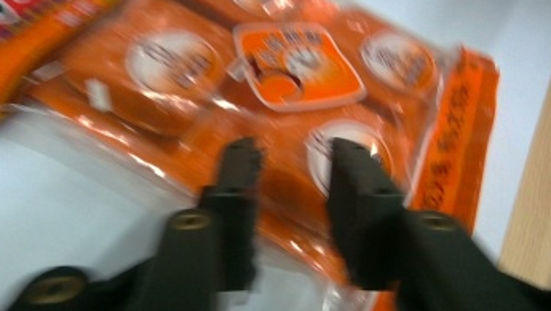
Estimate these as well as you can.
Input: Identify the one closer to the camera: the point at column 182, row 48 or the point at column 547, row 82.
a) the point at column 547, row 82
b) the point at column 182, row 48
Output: b
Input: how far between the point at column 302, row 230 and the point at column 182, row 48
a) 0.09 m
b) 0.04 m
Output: a
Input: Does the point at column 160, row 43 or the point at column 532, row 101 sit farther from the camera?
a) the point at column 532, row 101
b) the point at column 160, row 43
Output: a
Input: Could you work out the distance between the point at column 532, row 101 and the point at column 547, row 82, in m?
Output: 0.03 m
